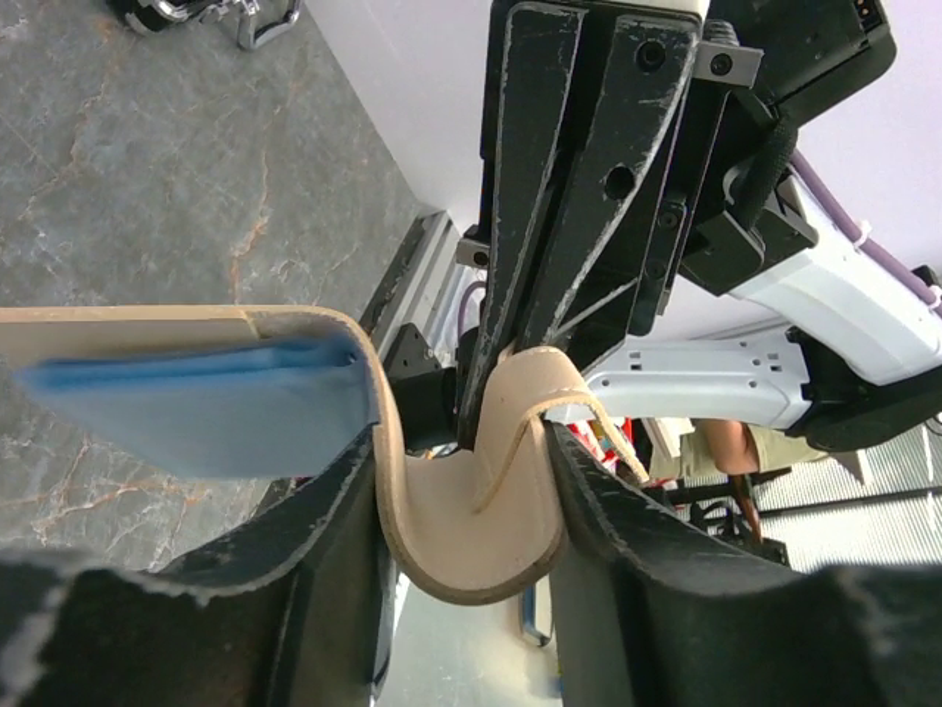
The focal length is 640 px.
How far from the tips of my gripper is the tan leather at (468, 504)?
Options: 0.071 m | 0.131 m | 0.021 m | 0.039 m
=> 0.021 m
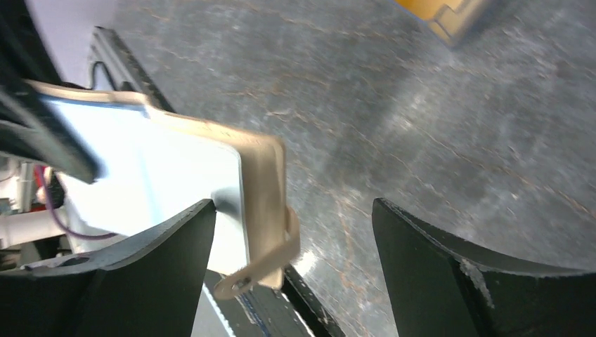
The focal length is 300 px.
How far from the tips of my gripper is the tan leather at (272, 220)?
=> 0.014 m
